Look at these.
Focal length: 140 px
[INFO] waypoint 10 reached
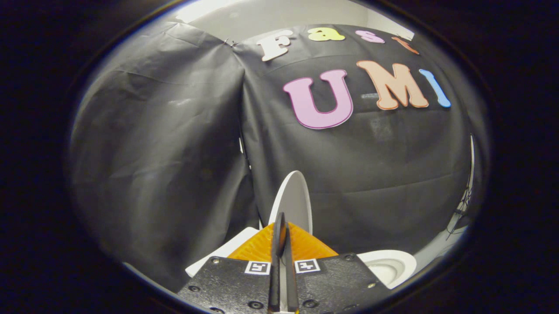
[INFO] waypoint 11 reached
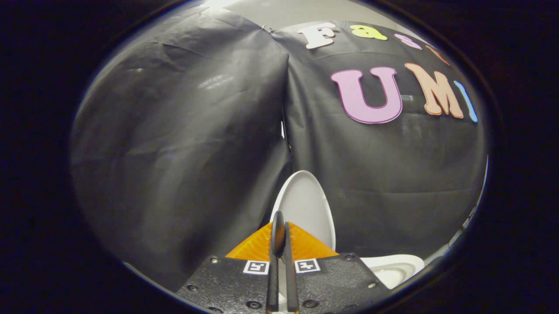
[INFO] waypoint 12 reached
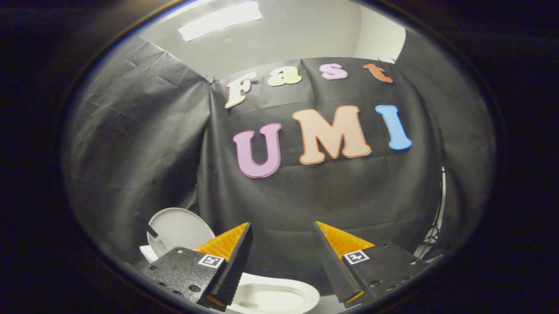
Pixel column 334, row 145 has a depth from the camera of twenty-four inches.
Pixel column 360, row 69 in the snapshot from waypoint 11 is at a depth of seventeen inches.
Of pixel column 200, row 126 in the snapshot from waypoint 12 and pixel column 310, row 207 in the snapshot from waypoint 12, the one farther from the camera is pixel column 200, row 126 in the snapshot from waypoint 12.
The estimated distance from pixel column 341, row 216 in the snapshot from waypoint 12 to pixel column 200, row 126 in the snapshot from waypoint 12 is forty-two inches.
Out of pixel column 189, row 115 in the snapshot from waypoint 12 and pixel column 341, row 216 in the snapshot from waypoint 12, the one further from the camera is pixel column 189, row 115 in the snapshot from waypoint 12.
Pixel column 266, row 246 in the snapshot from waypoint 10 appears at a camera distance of three inches.
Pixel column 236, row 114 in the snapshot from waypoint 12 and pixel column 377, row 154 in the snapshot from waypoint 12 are thirty-four inches apart.
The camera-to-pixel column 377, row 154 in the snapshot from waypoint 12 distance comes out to twenty-two inches.
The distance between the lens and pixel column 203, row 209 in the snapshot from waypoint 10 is thirteen inches.
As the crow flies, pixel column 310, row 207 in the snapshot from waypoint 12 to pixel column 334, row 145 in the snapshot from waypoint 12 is thirteen inches.
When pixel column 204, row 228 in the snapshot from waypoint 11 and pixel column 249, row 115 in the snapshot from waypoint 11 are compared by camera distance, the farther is pixel column 249, row 115 in the snapshot from waypoint 11.
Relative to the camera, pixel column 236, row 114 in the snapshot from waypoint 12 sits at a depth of thirty-three inches.
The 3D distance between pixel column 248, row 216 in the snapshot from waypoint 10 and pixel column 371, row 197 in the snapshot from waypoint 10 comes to nineteen inches.
